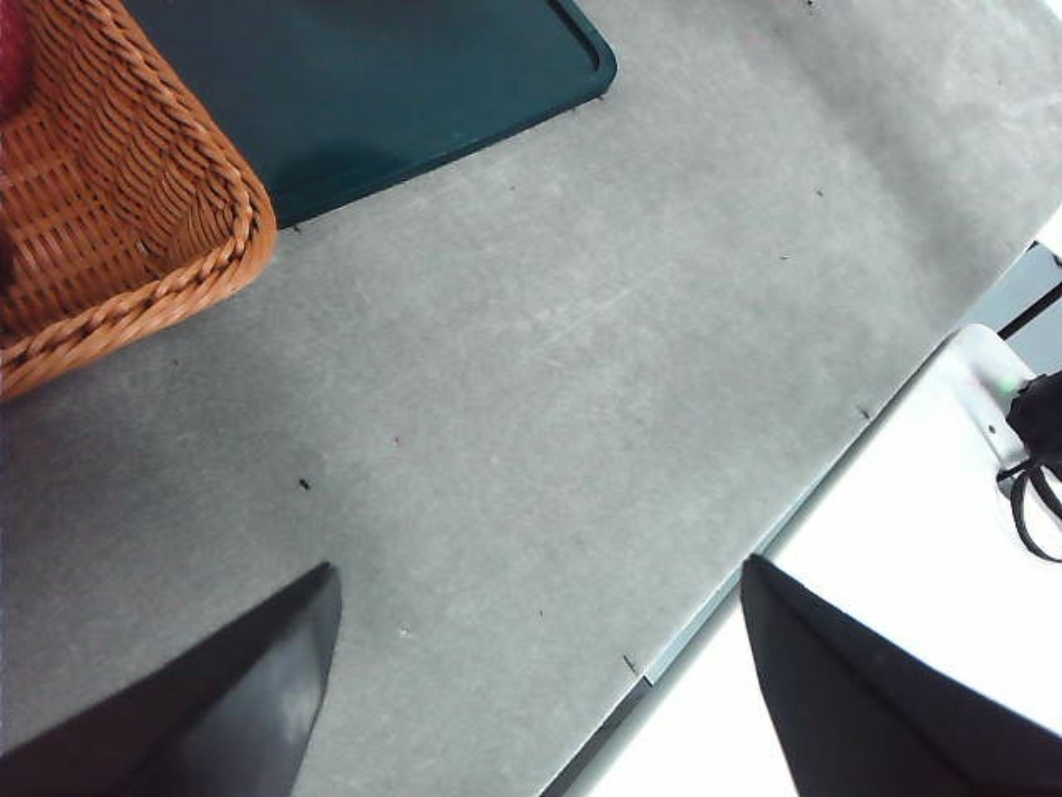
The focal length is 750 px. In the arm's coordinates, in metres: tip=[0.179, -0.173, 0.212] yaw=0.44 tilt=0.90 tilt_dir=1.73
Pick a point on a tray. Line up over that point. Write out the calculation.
Tray: pixel (417, 83)
Spot straight below the gripper: (374, 712)
Offset right in the image ≈ -0.012 m (measured parallel to the ground, though from here the point appears right of the landing spot)
Offset up in the image ≈ 0.312 m
Image right, in the arm's axes = (cos(yaw), sin(yaw)) = (cos(0.44), sin(0.44)) = (0.905, 0.426)
Image up, in the arm's axes = (-sin(yaw), cos(yaw)) = (-0.426, 0.905)
Move = offset right × image right + offset up × image up = -0.012 × (0.905, 0.426) + 0.312 × (-0.426, 0.905) = (-0.144, 0.277) m
Goal = tip + move = (0.179, -0.173) + (-0.144, 0.277) = (0.035, 0.104) m
Length of the move = √((-0.144)² + 0.277²) = 0.312 m
Lined up already (within 0.02 m)? 0.312 ≥ 0.02, so no
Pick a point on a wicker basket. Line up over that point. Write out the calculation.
Wicker basket: pixel (151, 249)
Spot straight below the gripper: (374, 712)
Offset right in the image ≈ -0.111 m
Offset up in the image ≈ 0.168 m
Image right, in the arm's axes = (cos(yaw), sin(yaw)) = (cos(0.44), sin(0.44)) = (0.905, 0.426)
Image up, in the arm's axes = (-sin(yaw), cos(yaw)) = (-0.426, 0.905)
Move = offset right × image right + offset up × image up = -0.111 × (0.905, 0.426) + 0.168 × (-0.426, 0.905) = (-0.172, 0.105) m
Goal = tip + move = (0.179, -0.173) + (-0.172, 0.105) = (0.007, -0.068) m
Length of the move = √((-0.172)² + 0.105²) = 0.202 m
Lined up already (within 0.02 m)? 0.202 ≥ 0.02, so no
